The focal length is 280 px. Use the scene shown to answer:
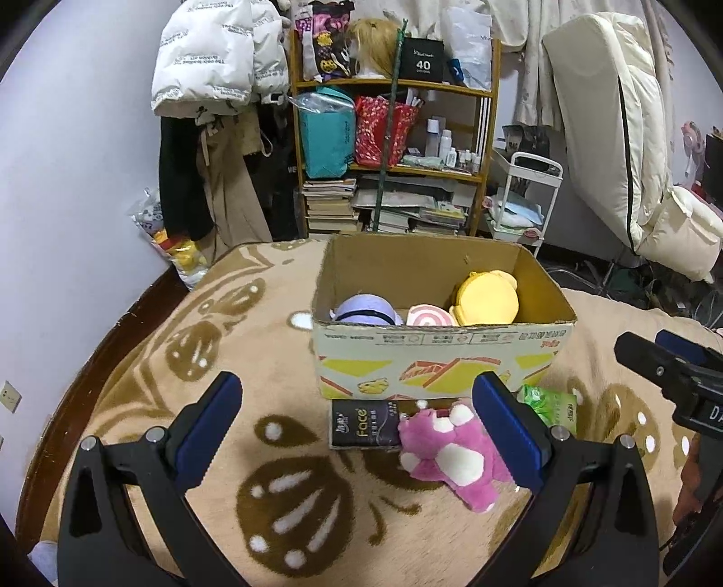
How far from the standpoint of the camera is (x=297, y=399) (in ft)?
0.877

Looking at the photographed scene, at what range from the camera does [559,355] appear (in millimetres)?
307

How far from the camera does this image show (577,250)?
1.174 meters

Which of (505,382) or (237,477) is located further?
(505,382)

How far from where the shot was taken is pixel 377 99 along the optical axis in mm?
754

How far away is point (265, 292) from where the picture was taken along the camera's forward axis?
40.3 centimetres

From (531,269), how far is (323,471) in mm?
315

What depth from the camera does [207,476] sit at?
196mm

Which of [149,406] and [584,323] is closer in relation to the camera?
[149,406]

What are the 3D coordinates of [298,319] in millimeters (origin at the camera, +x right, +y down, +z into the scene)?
(-77, 32, 359)

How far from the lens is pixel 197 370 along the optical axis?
30.4cm

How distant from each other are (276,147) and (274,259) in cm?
73.6

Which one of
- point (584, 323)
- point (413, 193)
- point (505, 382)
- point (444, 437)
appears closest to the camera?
point (444, 437)

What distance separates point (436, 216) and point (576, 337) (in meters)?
0.779

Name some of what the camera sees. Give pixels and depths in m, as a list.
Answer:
- green tissue pack [549, 405]: 0.225 m
- lilac plush [367, 309]: 0.293 m
- cluttered bookshelf [393, 157]: 0.887 m
- cardboard box [434, 361]: 0.221 m
- yellow plush [488, 297]: 0.304 m
- beige patterned blanket [280, 491]: 0.195 m

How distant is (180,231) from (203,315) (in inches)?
26.82

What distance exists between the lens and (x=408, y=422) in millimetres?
219

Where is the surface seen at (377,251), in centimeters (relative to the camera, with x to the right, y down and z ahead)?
(2.3, -4.9, 31.9)
